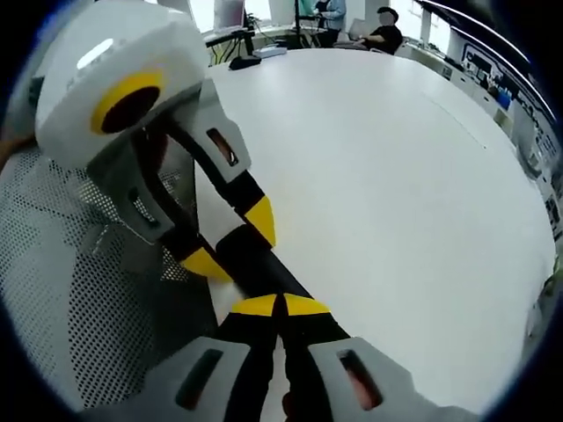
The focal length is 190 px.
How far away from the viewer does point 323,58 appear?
17.43 inches

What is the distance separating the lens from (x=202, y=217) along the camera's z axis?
0.181m

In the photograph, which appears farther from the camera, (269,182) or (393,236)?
(269,182)

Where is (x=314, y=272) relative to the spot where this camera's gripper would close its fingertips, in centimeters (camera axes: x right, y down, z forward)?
(1.7, -0.4, 1.9)

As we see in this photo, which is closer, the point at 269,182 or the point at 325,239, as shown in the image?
the point at 325,239

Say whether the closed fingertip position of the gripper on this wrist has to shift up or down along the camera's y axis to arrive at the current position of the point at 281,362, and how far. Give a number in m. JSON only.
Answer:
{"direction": "down", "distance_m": 0.064}

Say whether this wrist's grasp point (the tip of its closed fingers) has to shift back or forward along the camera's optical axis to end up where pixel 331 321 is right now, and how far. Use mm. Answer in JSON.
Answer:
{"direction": "back", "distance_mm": 53}

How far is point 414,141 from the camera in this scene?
21.6cm

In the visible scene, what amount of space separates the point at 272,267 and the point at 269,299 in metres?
0.040

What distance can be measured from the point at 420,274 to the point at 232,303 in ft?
0.566

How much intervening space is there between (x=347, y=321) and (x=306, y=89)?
377mm

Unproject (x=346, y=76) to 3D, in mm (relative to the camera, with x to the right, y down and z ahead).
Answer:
(162, -332, 347)

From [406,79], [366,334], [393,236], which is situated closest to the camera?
[366,334]

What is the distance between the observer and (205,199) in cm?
19.1

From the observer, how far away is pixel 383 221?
16.2cm

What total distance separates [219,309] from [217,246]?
0.056 meters

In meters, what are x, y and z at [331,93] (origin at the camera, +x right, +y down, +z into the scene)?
(0.097, -0.224, 0.294)

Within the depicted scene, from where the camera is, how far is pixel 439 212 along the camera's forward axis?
6.23 inches

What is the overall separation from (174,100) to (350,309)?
7.32 inches

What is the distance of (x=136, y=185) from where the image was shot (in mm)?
83

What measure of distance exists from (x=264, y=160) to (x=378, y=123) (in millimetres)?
192

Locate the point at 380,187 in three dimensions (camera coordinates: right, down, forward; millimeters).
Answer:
(110, -26, 181)

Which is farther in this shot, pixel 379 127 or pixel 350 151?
pixel 379 127

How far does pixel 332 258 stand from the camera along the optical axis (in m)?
0.151

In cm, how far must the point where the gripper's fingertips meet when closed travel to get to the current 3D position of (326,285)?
3.0

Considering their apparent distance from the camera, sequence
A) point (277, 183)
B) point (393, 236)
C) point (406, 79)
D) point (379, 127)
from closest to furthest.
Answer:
point (393, 236) < point (277, 183) < point (379, 127) < point (406, 79)

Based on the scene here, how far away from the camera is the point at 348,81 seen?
1.075ft
